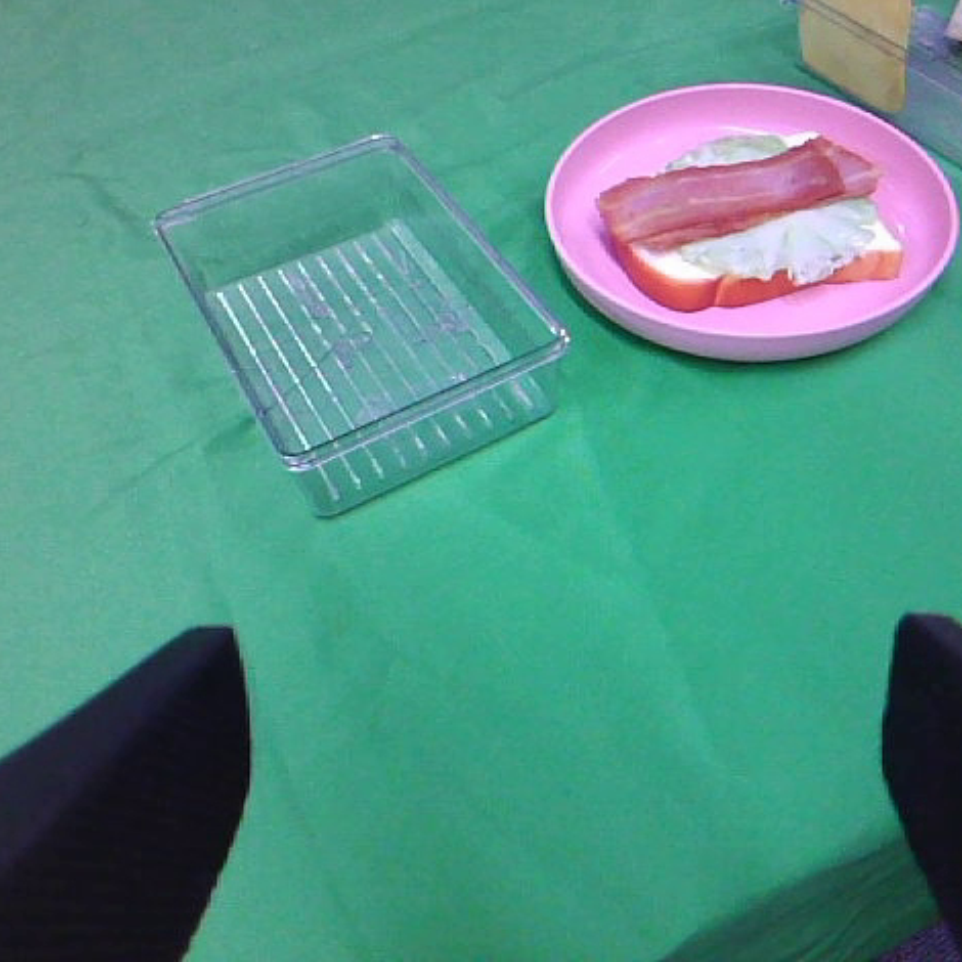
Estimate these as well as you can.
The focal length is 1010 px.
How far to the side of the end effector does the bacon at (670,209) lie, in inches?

2.4 in right.

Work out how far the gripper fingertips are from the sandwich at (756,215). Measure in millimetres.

432 mm.

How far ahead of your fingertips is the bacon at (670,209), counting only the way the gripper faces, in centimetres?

42.0 cm.

